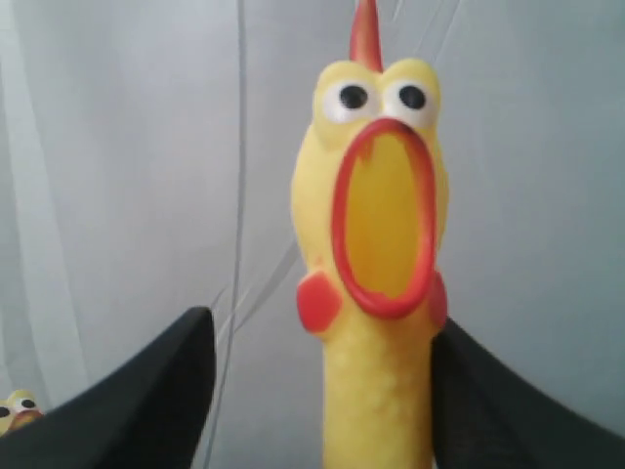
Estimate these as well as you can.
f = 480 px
The distance from the camera to pixel (623, 15) is 42.6 cm.
A string stretched from pixel (202, 388) to pixel (102, 110) would measure 28.8 cm.
Along the camera's viewing axis, pixel (202, 388) is 10.7 cm out.
Of pixel (102, 110) and pixel (415, 436), the one sitting further away is pixel (102, 110).
Pixel (491, 264) has a depth from the camera of 43.8 cm.
